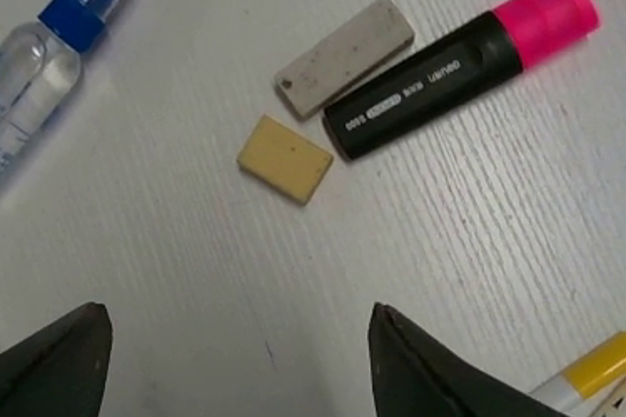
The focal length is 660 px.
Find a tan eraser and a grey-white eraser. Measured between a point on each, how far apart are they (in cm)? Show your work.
Tan eraser: pixel (284, 160), depth ~ 25.6 cm
Grey-white eraser: pixel (344, 54), depth ~ 25.4 cm
Offset across the image ~ 4.8 cm
Depth offset = 25.6 - 25.4 = 0.2 cm
Distance = sqrt(offset across the image**2 + depth offset**2) = sqrt(4.8**2 + 0.2**2) = 4.8 cm
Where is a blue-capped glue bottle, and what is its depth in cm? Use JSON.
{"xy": [0, 120], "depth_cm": 26.1}
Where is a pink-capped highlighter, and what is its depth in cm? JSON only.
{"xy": [466, 64], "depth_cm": 24.4}
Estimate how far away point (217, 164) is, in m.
0.272
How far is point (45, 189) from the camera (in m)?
0.283
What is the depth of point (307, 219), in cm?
26.6
